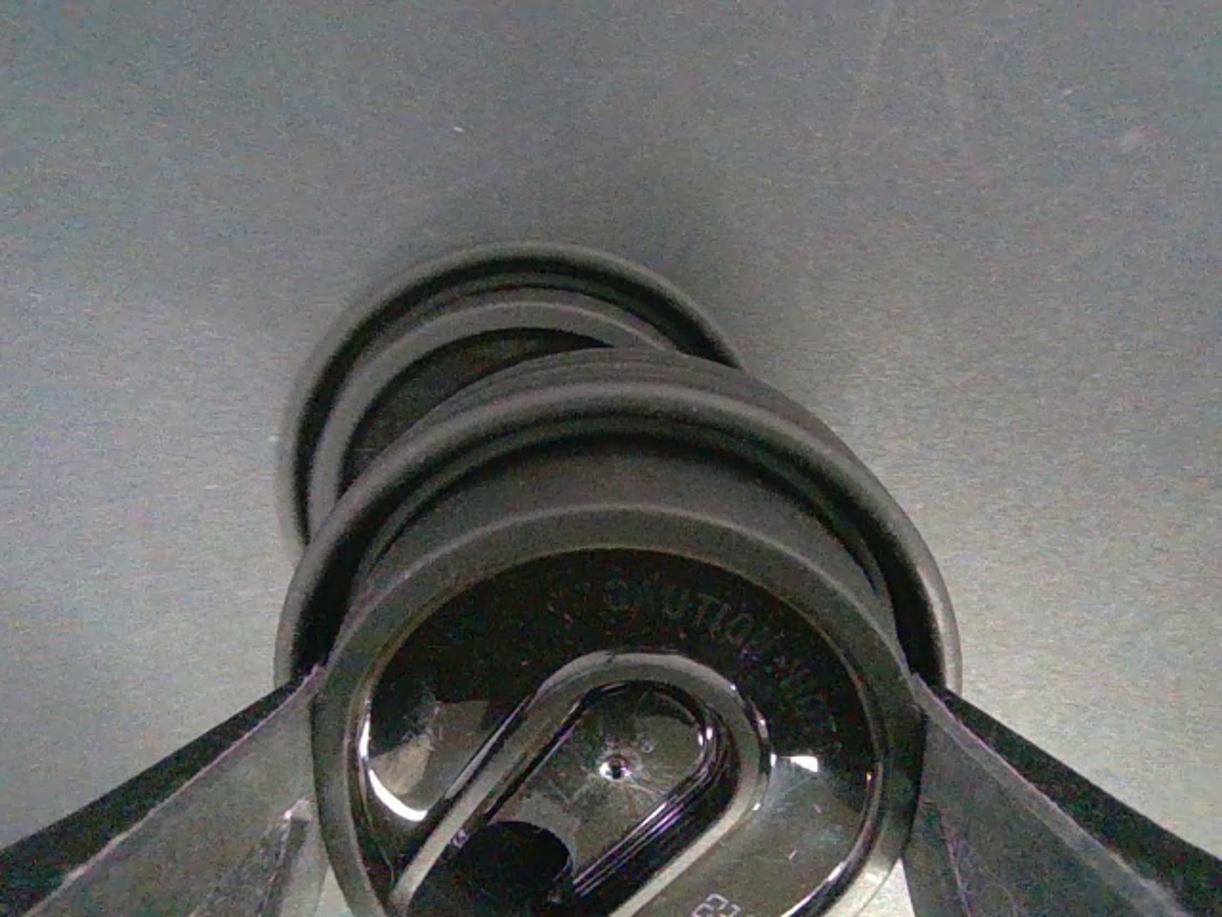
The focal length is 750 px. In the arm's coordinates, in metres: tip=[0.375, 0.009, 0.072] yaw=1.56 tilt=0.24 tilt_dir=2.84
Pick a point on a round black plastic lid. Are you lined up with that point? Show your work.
Round black plastic lid: at (631, 631)
Where the gripper would land: (617, 723)
Gap right in the image ≈ 0.001 m
Gap up in the image ≈ 0.017 m
Image right, in the arm's axes = (cos(yaw), sin(yaw)) = (cos(1.56), sin(1.56)) = (0.011, 1.000)
Image up, in the arm's axes = (-sin(yaw), cos(yaw)) = (-1.000, 0.011)
Move = gap right × image right + gap up × image up = 0.001 × (0.011, 1.000) + 0.017 × (-1.000, 0.011) = (-0.017, 0.001) m
Goal = tip + move = (0.375, 0.009) + (-0.017, 0.001) = (0.358, 0.010) m
Length of the move = √((-0.017)² + 0.001²) = 0.017 m
Lined up (within 0.02 m)? 0.017 < 0.02, so yes
